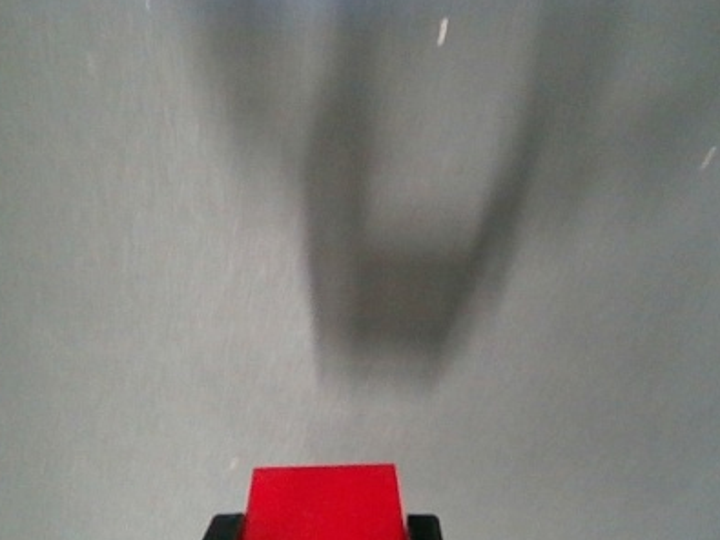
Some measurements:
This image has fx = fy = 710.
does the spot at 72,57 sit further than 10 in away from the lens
No.
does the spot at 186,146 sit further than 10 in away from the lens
No.
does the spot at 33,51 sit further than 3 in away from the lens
Yes.
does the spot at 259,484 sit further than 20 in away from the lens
No.
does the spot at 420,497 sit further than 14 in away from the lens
No.
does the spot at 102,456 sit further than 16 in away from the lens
No.
